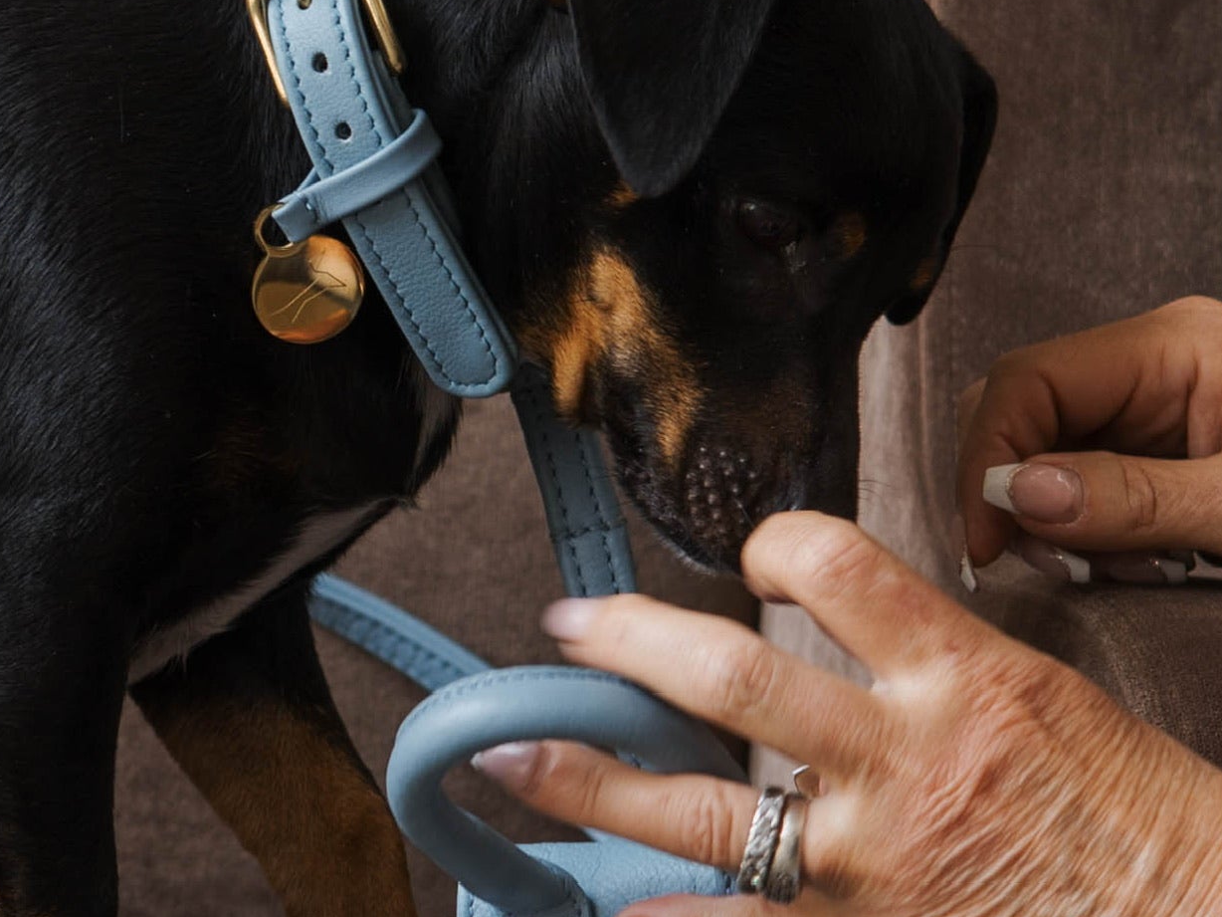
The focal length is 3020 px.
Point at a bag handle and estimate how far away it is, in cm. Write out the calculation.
Location: (514, 724)
Edges: (395, 815), (684, 715)
Span in the image = √((684 - 395)² + (815 - 715)²) = 306 px
Actual span ≈ 5.6 cm
Distance from the camera = focal length × actual span / span in the image = 3020 × 5.6 / 306 = 55.3 cm
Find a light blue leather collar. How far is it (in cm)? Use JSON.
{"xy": [370, 141], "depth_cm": 64.4}
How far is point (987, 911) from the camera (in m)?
0.559
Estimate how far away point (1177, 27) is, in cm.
84.4
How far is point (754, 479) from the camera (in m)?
0.671
